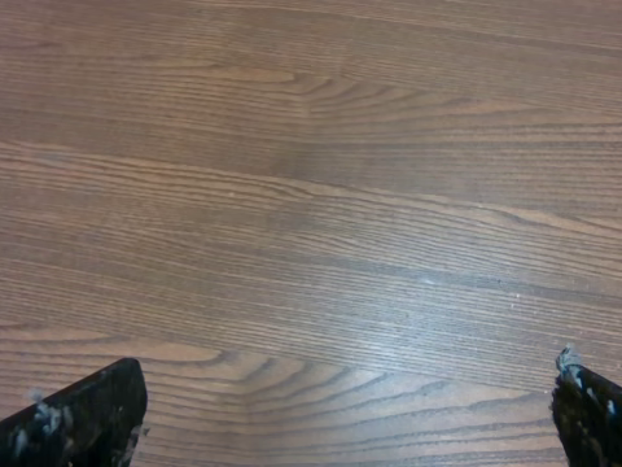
| the point at (570, 384) range from camera (meters) | 0.083 |
| the point at (131, 147) range from camera (meters) | 0.422 |
| the point at (201, 192) range from camera (meters) | 0.401 |
| the point at (288, 418) range from camera (meters) | 0.331 |
